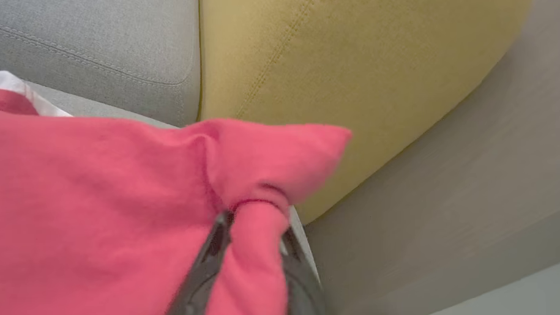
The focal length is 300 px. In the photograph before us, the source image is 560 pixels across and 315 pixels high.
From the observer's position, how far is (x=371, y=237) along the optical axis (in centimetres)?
55.0

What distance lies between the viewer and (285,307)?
0.211 feet

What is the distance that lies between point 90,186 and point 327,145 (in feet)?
0.265

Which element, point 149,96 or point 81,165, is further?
point 149,96

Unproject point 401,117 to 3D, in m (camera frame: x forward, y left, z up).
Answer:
(0.449, -0.169, 0.054)

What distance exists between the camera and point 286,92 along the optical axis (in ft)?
1.291

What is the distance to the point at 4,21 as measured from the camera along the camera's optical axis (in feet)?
1.016

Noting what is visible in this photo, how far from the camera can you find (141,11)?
455 mm

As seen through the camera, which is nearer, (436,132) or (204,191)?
(204,191)

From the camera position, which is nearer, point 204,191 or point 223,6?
point 204,191

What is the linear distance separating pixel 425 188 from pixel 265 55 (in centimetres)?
32.2

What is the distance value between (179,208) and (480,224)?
46.1cm

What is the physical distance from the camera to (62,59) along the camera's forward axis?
33.8 cm

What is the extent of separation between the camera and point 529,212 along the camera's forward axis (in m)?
0.394

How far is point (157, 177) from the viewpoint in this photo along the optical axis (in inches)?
4.02

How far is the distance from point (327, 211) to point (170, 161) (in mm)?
555

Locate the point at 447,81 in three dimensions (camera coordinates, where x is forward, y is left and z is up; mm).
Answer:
(423, -215, 96)
